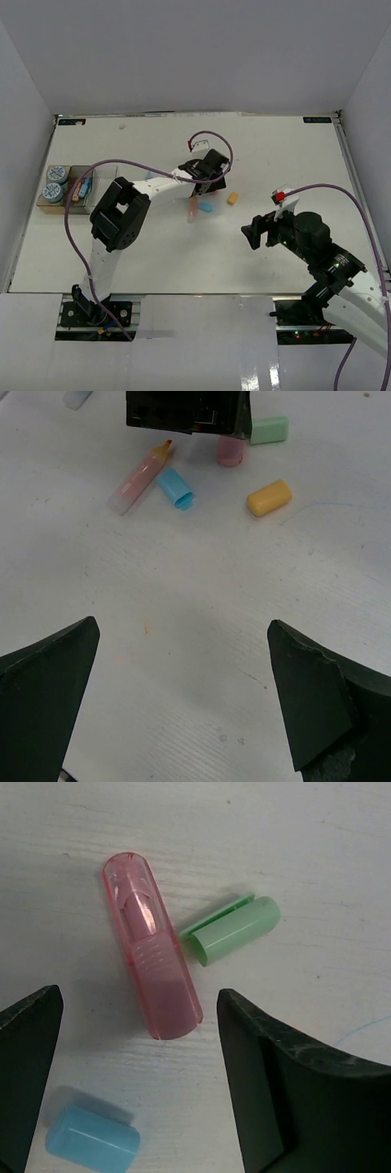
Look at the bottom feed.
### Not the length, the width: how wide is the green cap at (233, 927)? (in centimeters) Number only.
1.9

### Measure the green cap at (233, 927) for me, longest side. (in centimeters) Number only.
4.2

